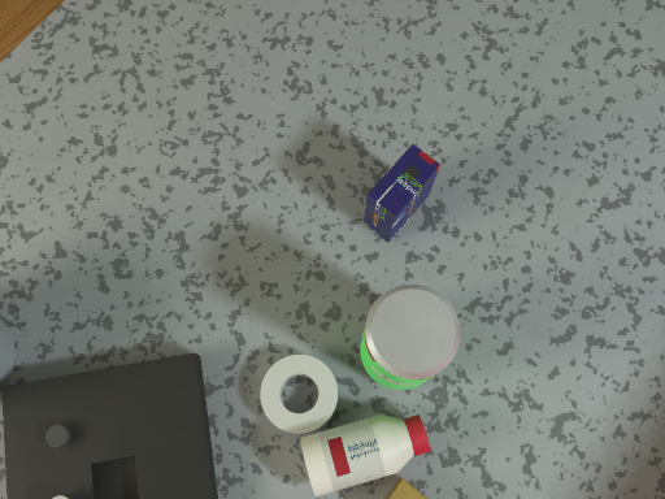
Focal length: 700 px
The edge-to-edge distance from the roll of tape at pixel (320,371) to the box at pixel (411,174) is 12.1 centimeters.
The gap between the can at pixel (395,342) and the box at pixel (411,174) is 6.3 centimeters.
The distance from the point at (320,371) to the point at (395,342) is 11.7 centimeters.
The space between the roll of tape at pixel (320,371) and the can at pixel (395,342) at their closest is 2.7 centimeters.
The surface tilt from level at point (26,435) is 0°.
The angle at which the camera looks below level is 75°.
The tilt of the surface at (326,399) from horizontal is 0°.
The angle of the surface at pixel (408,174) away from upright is 90°.
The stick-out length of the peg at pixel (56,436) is 0.8 centimeters.
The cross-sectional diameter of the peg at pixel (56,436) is 1.7 centimeters.
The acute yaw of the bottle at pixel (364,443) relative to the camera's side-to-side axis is 16°.
